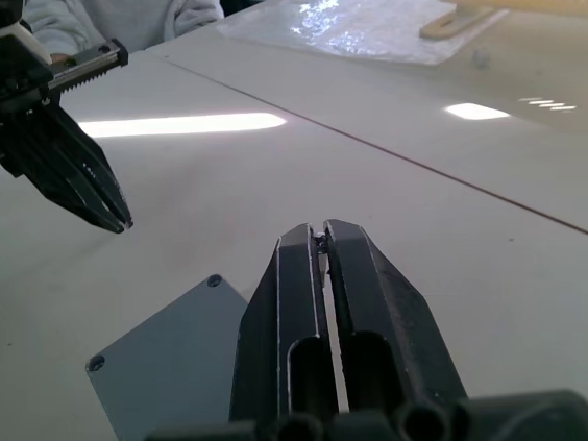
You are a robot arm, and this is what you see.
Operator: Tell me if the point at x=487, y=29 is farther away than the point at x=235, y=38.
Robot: No.
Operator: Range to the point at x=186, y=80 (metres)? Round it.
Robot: Around 0.53 meters.
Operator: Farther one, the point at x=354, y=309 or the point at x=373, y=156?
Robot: The point at x=373, y=156.
